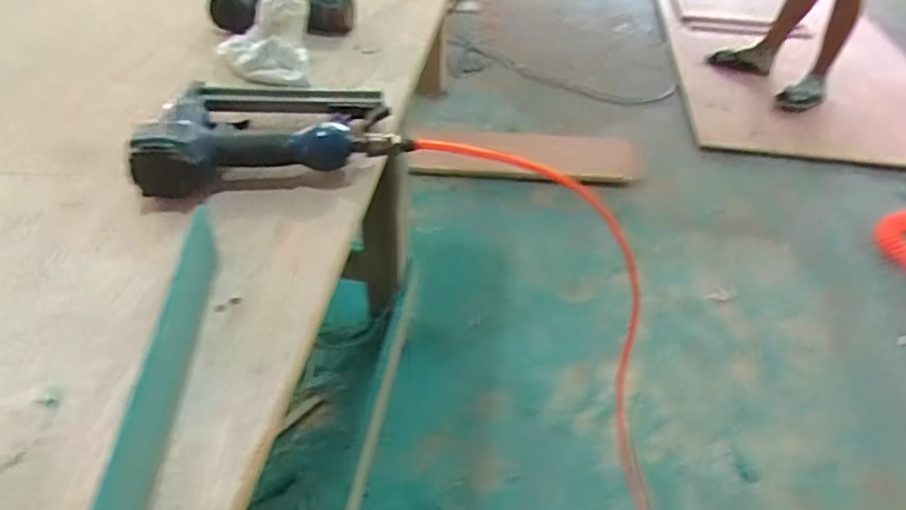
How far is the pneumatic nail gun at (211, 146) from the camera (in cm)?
63.4
